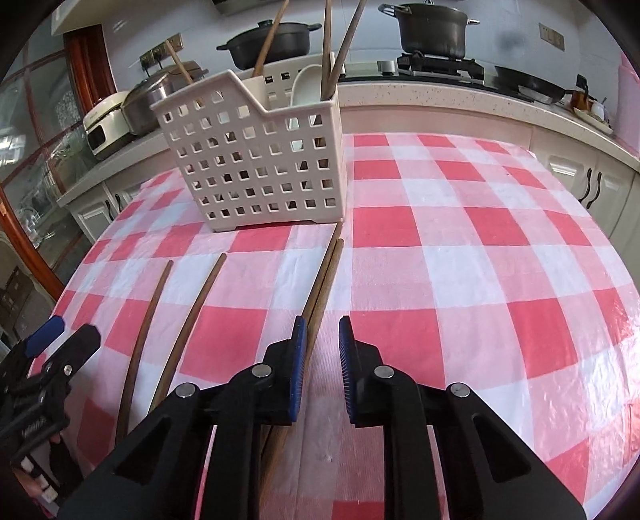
In this picture, how far from the camera is the point at [292, 64]? Round it.
0.18m
Quick one: the point at [517, 324] nearer the lens than the point at [233, 205]?
Yep
Along the viewing direction, how far away is the point at [344, 133]? Round it.
0.40m
I'm checking: the point at [285, 186] further than 0.3m from the camera?
Nope
Which one is deeper in the image, the point at [151, 375] or the point at [285, 105]?
The point at [285, 105]
